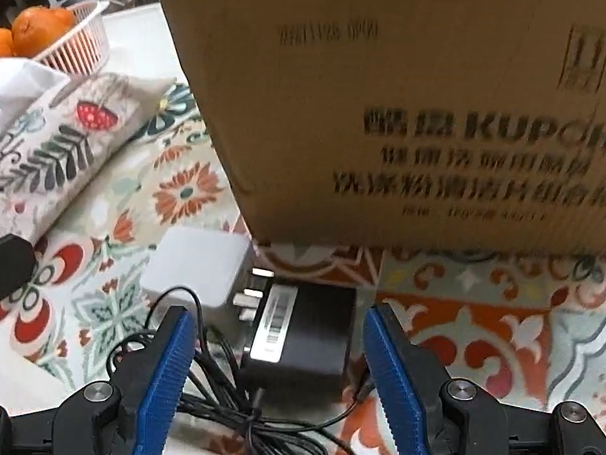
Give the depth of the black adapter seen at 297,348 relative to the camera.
15.2 centimeters

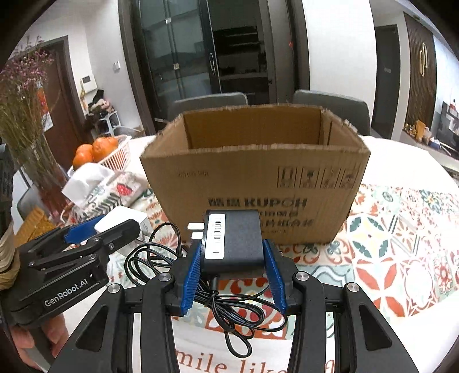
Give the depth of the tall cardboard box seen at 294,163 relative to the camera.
14.7 centimeters

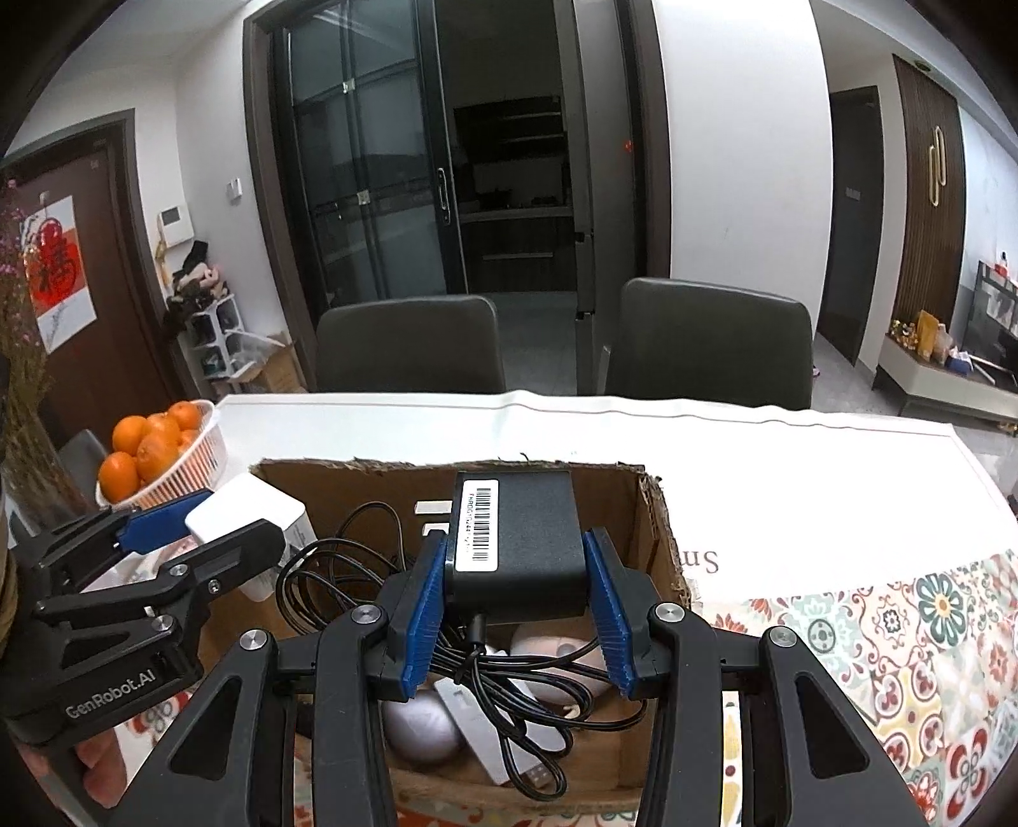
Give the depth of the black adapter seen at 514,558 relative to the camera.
10.7 centimeters

